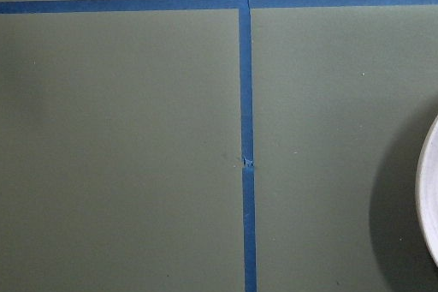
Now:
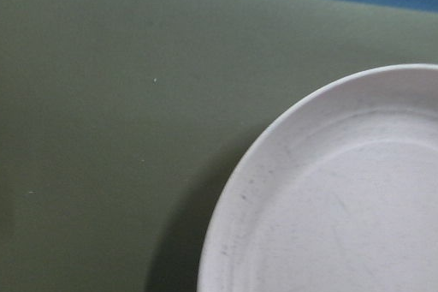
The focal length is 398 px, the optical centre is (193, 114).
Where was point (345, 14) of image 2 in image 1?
out of view
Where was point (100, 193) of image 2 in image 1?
[337, 149]
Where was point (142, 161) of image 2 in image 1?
[360, 126]
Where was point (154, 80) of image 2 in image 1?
[363, 73]
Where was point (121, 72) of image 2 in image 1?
[341, 71]
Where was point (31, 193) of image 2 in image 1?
[295, 153]
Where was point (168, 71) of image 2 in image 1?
[371, 67]
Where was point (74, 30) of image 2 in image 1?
[310, 48]
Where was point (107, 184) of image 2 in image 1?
[340, 143]
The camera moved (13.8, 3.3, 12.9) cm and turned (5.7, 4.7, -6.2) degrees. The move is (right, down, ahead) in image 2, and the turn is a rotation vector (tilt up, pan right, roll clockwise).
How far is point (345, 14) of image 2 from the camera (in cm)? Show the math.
Same point in image 1: out of view, so can't triangulate
Estimated depth ~ 23.2 cm
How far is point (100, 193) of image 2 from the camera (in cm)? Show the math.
Same point in image 1: (337, 149)
Lens distortion: small
Corrected for the turn = (337, 149) rotated by (-5.7, -4.7, 6.2) degrees = (296, 201)
Shift in x = 296 - 100 = 196 px
Pixels from centre = 296 - 193 = 103 px
Depth = (focal length * move right - pixels from centre * move ahead) / shift = (398 * 13.8 - 103 * 12.9) / 196 = (5492.4 - 1328.7) / 196 = 4163.7 / 196 = 21.2 cm
